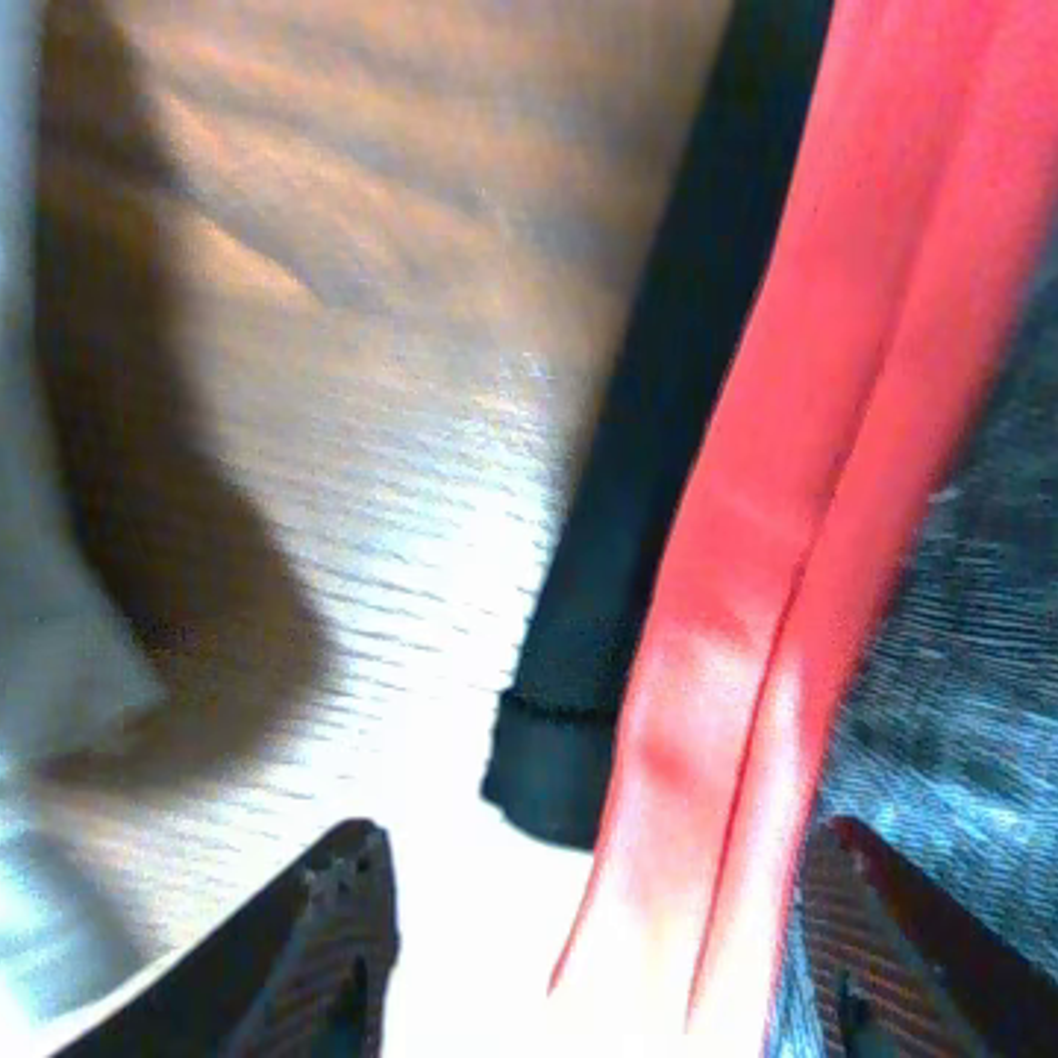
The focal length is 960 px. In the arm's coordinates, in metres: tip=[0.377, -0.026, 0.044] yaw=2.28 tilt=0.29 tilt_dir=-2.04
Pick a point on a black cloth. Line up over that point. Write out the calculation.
Black cloth: pixel (551, 759)
Going straight down, the gripper lands at: (624, 733)
Gap right in the picture ≈ -0.013 m
Gap up in the picture ≈ -0.012 m
Picture right, in the arm's axes = (cos(yaw), sin(yaw)) = (cos(2.28), sin(2.28)) = (-0.651, 0.759)
Picture up, in the arm's axes = (-sin(yaw), cos(yaw)) = (-0.759, -0.651)
Move = gap right * picture right + gap up * picture up = -0.013 * (-0.651, 0.759) + (-0.012) * (-0.759, -0.651) = (0.018, -0.002) m
Goal = tip + move = (0.377, -0.026) + (0.018, -0.002) = (0.395, -0.028) m
Length of the move = sqrt(0.018^2 + (-0.002)^2) = 0.018 m
Lined up already (within 0.02 m)? 0.018 < 0.02, so yes
